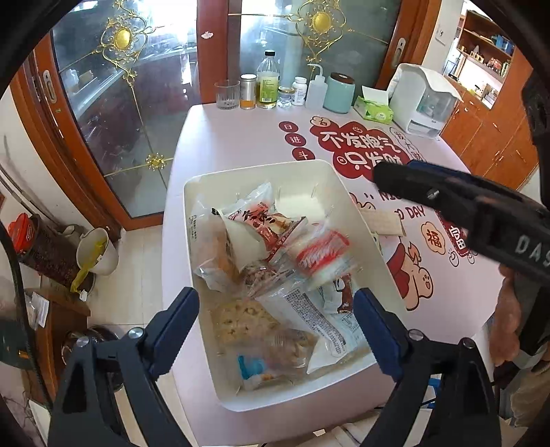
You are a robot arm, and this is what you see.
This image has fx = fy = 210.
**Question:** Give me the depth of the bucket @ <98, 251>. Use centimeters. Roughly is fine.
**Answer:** 89 cm

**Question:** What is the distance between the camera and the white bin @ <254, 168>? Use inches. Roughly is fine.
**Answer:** 13 in

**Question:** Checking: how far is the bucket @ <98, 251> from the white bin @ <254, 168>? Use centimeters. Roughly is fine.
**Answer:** 114 cm

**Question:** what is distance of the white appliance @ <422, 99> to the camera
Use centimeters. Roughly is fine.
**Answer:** 51 cm

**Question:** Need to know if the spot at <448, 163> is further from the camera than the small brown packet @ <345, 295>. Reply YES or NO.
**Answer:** YES

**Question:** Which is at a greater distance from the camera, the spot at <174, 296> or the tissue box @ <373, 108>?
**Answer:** the tissue box @ <373, 108>

